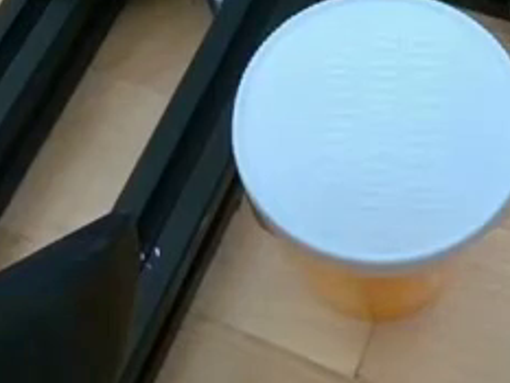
Q: I'd like to know the width of the orange bottle. No need to be exact.
A: roughly 5 cm
Q: When you look at this photo, can you tell me which of the two, the black corner rail or the orange bottle, is positioned farther away from the camera that took it?
A: the black corner rail
